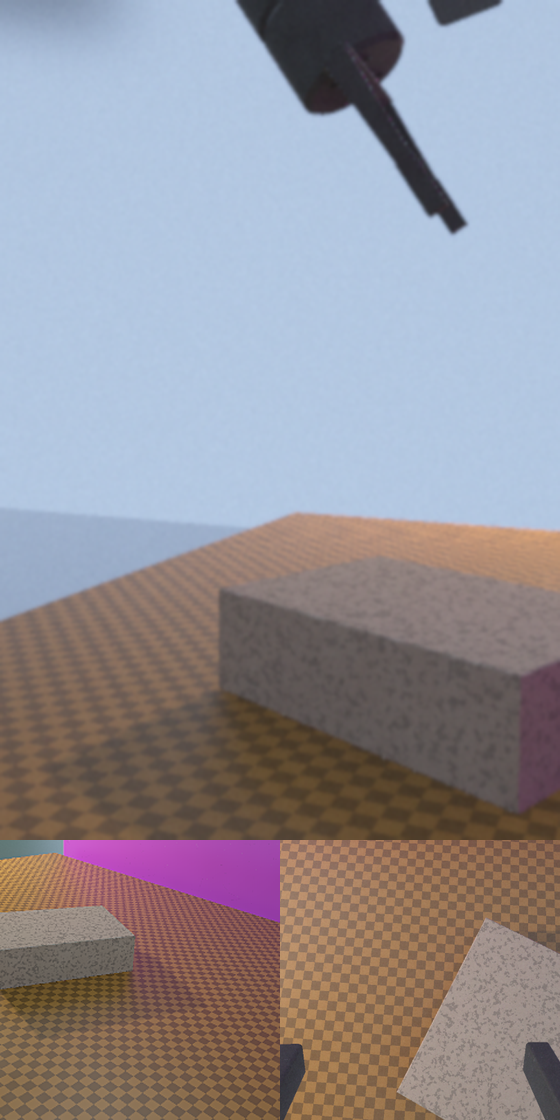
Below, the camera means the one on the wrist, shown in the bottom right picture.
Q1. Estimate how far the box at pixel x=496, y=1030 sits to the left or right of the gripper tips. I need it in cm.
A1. 7.8 centimetres to the right, approximately.

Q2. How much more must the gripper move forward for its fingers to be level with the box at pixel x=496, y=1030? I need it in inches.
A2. 7.2 inches or so.

